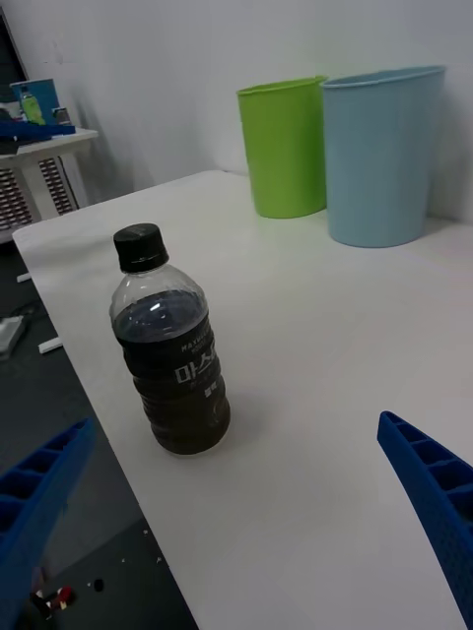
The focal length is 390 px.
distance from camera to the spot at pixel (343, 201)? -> about 57.8cm
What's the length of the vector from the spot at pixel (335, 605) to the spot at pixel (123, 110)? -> about 182.4cm
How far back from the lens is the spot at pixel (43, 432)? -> about 147.6cm
